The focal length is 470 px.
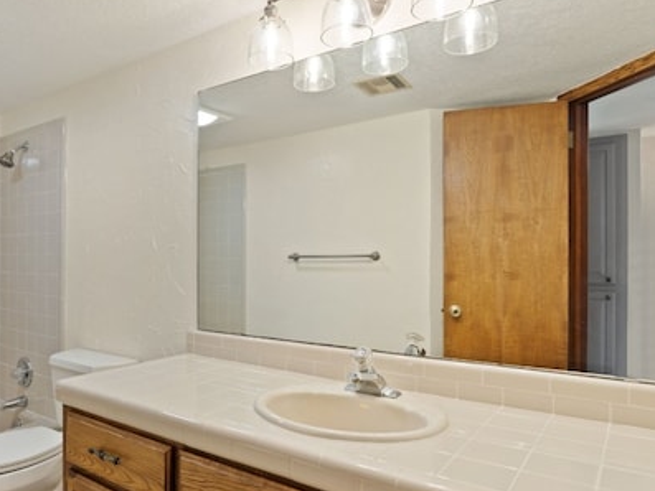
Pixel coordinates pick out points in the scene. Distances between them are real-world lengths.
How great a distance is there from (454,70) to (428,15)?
162 mm

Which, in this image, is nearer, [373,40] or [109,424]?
[109,424]

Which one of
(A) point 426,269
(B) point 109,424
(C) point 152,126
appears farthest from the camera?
(C) point 152,126

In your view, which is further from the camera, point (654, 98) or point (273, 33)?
point (273, 33)

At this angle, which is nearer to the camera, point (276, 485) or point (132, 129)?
point (276, 485)

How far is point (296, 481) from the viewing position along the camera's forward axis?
0.89 metres

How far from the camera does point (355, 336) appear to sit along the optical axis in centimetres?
148

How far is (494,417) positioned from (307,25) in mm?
1264

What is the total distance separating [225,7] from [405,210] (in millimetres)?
944

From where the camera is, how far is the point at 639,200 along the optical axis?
1210 millimetres

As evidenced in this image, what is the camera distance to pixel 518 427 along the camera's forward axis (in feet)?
3.49

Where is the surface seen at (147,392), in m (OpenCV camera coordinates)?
(-0.49, 0.40, 1.20)

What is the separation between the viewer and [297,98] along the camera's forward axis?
5.38ft

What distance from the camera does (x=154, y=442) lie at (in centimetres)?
109

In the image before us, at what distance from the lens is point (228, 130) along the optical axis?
1765mm

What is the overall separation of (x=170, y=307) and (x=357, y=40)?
1.20 meters

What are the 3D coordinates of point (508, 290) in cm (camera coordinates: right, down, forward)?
(46, 12, 133)

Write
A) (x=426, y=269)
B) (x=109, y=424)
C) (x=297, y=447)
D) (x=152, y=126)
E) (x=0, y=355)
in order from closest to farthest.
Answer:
(x=297, y=447) < (x=109, y=424) < (x=426, y=269) < (x=152, y=126) < (x=0, y=355)

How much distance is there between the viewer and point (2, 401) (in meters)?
2.54

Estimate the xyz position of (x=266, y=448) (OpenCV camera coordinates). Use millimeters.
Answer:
(-124, 402, 905)

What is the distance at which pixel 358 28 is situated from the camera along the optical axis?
140cm

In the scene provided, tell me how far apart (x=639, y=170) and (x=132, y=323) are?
181 cm

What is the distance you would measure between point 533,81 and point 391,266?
0.60 meters
